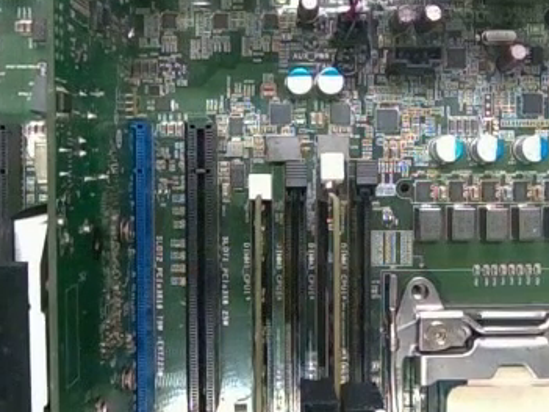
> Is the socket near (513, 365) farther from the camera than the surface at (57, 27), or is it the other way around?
The socket near (513, 365) is more distant.
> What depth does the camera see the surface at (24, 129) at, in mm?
Roughly 195 millimeters from the viewpoint.
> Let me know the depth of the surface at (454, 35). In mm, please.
Its depth is about 190 millimeters.
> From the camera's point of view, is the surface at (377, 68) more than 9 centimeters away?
yes
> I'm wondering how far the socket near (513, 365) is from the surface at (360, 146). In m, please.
0.082 meters or so.
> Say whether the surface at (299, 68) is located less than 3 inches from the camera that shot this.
no
